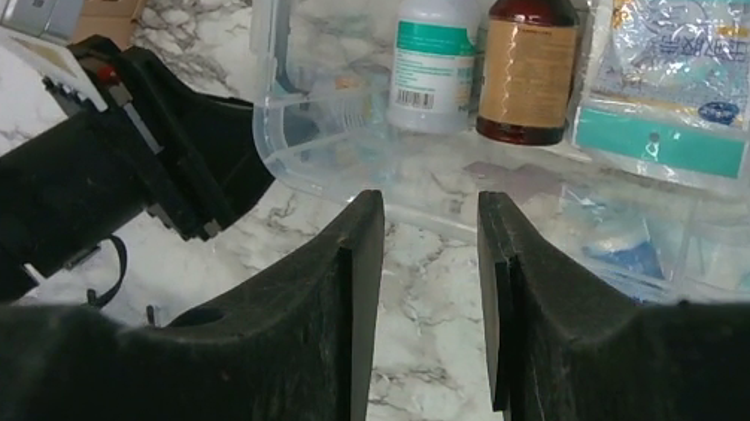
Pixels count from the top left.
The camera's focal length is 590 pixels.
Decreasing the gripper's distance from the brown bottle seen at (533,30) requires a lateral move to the right.
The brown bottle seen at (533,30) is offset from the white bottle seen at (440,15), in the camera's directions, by 44 mm right, 10 mm down and 17 mm back.
